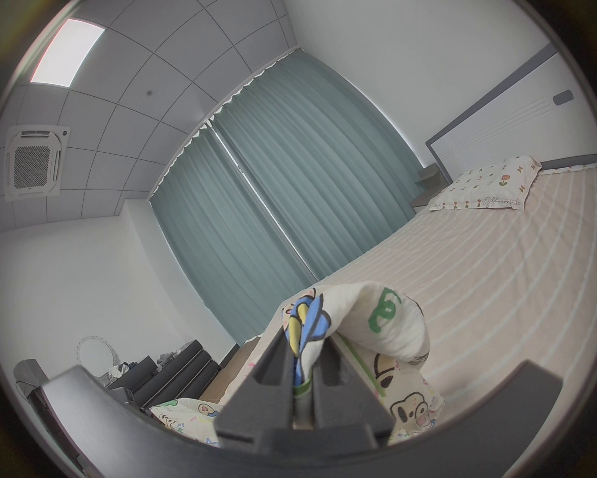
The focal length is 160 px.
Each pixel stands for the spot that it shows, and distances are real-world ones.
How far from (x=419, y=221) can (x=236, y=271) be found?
6.543ft

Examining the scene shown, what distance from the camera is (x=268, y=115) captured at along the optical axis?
5.231ft

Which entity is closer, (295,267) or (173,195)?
(295,267)

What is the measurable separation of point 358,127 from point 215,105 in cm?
188.6

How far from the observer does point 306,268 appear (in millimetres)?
1748

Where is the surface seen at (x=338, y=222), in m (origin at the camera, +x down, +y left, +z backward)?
(-0.165, -0.414, -1.620)

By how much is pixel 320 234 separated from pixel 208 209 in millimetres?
1452

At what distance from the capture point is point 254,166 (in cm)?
171.0

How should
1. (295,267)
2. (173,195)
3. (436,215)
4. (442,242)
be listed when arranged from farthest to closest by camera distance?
(173,195)
(295,267)
(436,215)
(442,242)

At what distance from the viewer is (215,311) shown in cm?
212.1

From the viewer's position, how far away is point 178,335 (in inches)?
68.98

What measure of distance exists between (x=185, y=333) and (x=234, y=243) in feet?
4.808

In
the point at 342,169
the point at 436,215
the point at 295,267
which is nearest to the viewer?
the point at 436,215

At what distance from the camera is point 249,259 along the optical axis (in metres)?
1.889

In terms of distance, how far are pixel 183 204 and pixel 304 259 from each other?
74.37 inches

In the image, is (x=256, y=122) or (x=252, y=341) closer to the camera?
(x=256, y=122)

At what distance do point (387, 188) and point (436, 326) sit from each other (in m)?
1.480

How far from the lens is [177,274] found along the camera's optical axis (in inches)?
79.72

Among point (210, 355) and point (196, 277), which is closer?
point (210, 355)

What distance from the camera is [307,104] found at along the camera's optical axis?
1.490 meters

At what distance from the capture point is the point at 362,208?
1.556 m

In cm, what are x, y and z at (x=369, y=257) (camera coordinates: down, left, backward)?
(13.9, -53.6, -115.4)

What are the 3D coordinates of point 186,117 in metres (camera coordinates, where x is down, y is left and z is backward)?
(-1.576, 1.449, -1.516)
